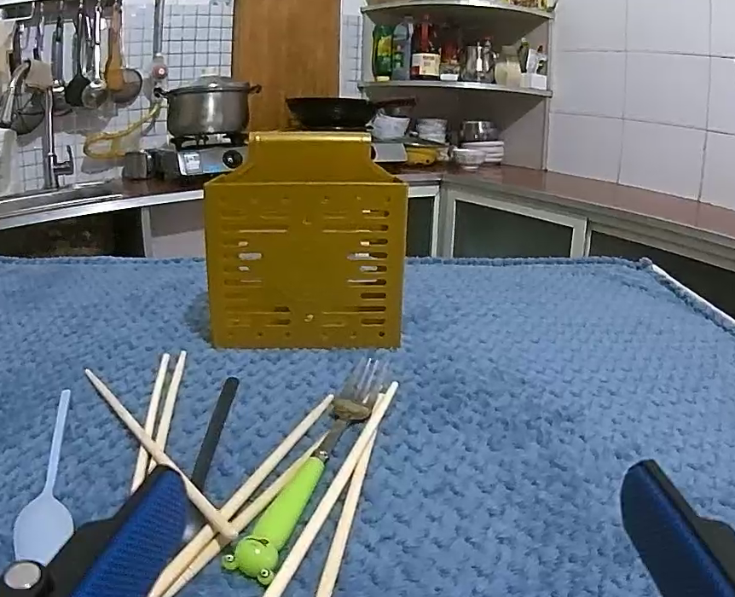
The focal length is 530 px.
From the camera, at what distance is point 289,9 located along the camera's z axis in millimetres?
1729

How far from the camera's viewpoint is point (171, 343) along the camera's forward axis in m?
0.413

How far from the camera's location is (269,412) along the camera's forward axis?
32.5cm

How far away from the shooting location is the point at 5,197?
4.265 ft

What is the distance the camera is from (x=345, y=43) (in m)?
1.916

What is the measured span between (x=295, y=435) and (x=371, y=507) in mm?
69

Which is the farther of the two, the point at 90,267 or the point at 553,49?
the point at 553,49

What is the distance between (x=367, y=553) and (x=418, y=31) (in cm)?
199.0

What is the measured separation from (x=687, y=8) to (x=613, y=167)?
25.69 inches

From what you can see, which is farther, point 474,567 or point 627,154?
point 627,154

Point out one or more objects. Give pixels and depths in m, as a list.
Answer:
- pale blue plastic spoon [47,502]: 0.214 m
- blue towel [571,434]: 0.300 m
- green frog handle [307,485]: 0.245 m
- black stick [215,430]: 0.301 m
- yellow slotted utensil holder [304,265]: 0.392 m

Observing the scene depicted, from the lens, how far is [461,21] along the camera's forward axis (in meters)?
1.857

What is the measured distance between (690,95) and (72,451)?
1.811 m

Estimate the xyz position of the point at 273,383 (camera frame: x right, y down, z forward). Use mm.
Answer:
(-66, 59, 358)

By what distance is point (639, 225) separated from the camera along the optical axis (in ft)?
3.506

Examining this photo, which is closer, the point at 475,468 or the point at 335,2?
the point at 475,468

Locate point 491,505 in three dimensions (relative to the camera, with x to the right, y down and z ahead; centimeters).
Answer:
(6.1, 10.4, 24.3)

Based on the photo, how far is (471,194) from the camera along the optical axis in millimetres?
1526
